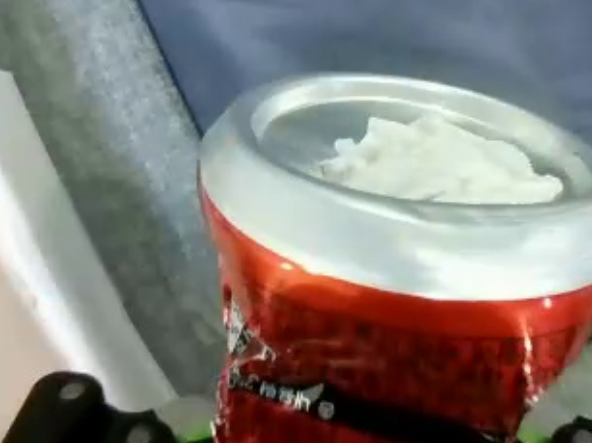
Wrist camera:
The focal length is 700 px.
(1) Taking 0.06m as the threshold, is the point at (363,366) beyond it from the camera? Answer yes or no.
Solution: yes
(2) What depth does the camera see the point at (479,295) at? A rough figure will do.
Solution: about 0.09m
(3) Which is nearest the camera out of the point at (436,249) and the point at (114,31)?
Solution: the point at (436,249)
(4) Judging from the image, how far is the point at (301,70) from the point at (245,22)? A rough figure will do.
Solution: about 0.03m
(5) Find the distance between the point at (301,70) and the camera. A rough figure will do.
Solution: about 0.24m
(6) Quick one: depth of the point at (371,249)? A rough figure will do.
Solution: about 0.09m
(7) Is the point at (245,22) more than 0.2m from where the picture was taken? Answer yes or no.
Solution: yes
